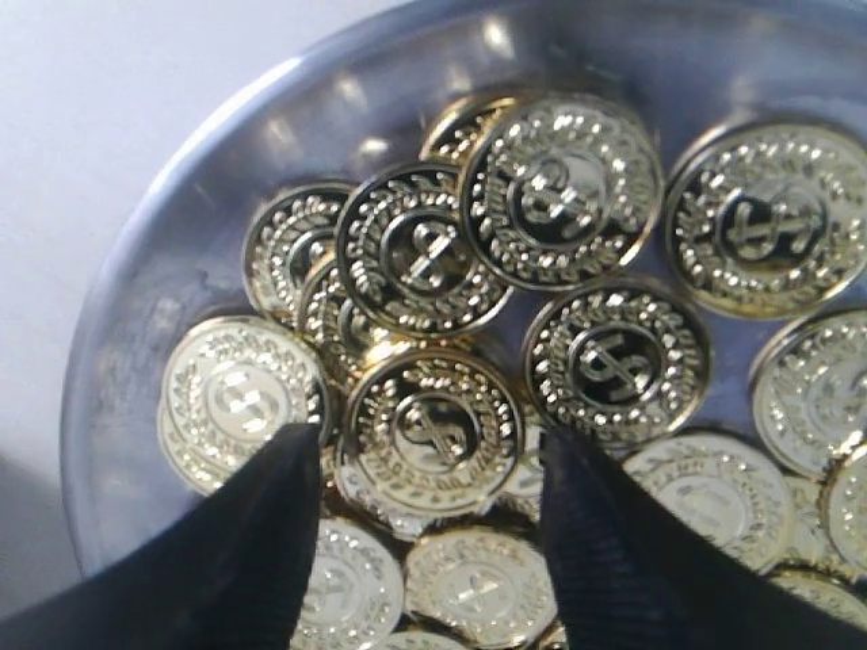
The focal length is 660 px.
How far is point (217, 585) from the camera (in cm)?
6.9
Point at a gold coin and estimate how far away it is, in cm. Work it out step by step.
Pixel: (766, 224)
Edge pixels: (766, 123), (766, 317)
Size in pixels = 317 - 123 = 194 px
Real size ~ 3.2 cm
Distance from the camera = focal length * real size / size in pixels = 660 * 3.2 / 194 = 10.9 cm
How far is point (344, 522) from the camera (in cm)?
13.0
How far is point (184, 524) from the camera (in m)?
0.082
